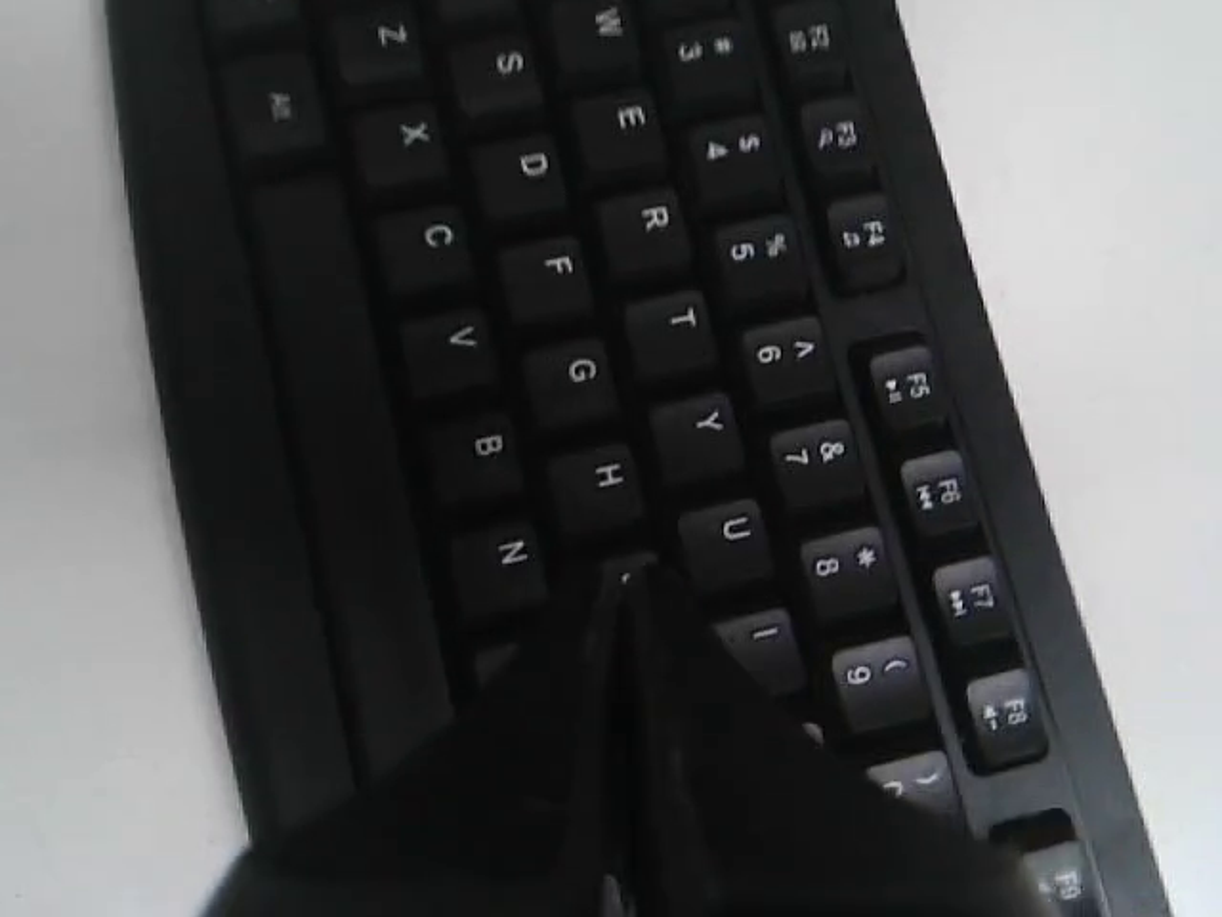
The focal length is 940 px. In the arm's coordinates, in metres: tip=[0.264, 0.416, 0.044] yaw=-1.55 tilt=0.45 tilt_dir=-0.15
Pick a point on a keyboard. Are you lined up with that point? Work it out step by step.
Keyboard: pixel (537, 291)
Going straight down, the gripper lands at: (596, 641)
Error right in the picture ≈ -0.012 m
Error up in the picture ≈ 0.060 m
Picture right, in the arm's axes = (cos(yaw), sin(yaw)) = (cos(-1.55), sin(-1.55)) = (0.021, -1.000)
Picture up, in the arm's axes = (-sin(yaw), cos(yaw)) = (1.000, 0.021)
Move = error right × picture right + error up × picture up = -0.012 × (0.021, -1.000) + 0.060 × (1.000, 0.021) = (0.060, 0.013) m
New position = tip + move = (0.264, 0.416) + (0.060, 0.013) = (0.324, 0.429) m
Length of the move = √(0.060² + 0.013²) = 0.061 m
Lined up (within 0.02 m)? 0.061 ≥ 0.02, so no
